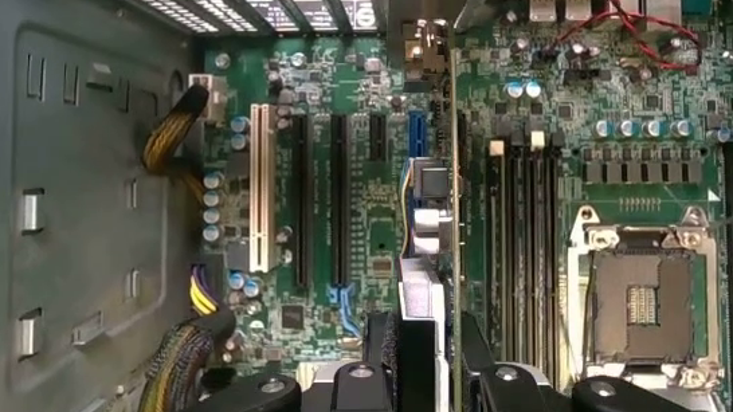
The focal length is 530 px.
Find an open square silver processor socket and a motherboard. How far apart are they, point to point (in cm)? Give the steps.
Open square silver processor socket: pixel (639, 299), depth ≈ 27.2 cm
Motherboard: pixel (623, 110), depth ≈ 27.8 cm
Difference across the image ≈ 9.8 cm
Depth difference = 27.8 − 27.2 = 0.6 cm
Distance = √(difference across the image² + depth difference²) = √(9.8² + 0.6²) = 9.8 cm
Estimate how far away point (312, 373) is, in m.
0.270
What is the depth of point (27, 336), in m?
0.162
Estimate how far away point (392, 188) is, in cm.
28.1
